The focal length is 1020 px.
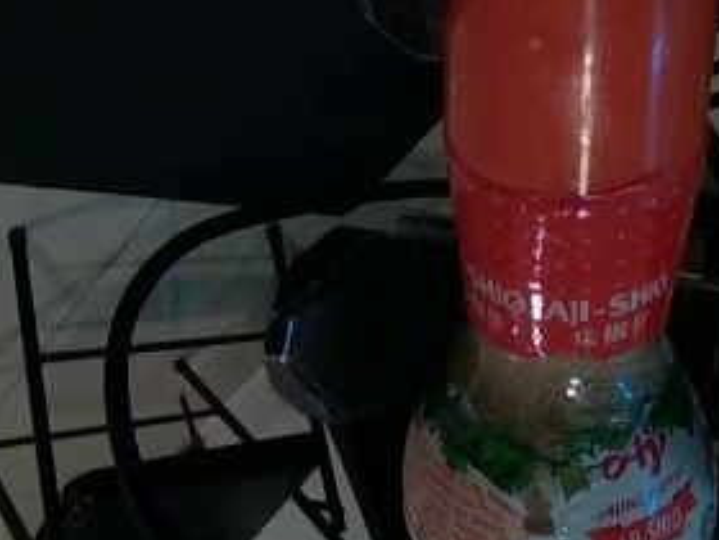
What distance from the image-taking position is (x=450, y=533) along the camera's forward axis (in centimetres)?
13.3

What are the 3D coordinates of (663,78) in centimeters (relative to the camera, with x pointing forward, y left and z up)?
(8.5, -2.6, 1.6)

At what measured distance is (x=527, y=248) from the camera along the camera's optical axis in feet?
0.320

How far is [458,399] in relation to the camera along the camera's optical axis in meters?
0.122

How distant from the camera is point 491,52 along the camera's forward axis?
87 millimetres

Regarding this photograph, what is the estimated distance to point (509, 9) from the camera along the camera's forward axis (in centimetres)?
8.4

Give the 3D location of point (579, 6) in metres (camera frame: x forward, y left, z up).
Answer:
(0.081, -0.018, 0.022)

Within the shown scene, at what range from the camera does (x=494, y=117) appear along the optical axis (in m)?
0.091

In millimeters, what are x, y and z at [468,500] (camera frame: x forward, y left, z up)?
(124, -13, -27)

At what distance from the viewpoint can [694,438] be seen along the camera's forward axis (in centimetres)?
12.4

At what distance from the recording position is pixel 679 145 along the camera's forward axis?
0.090 m

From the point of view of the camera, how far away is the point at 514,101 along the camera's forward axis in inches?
3.48
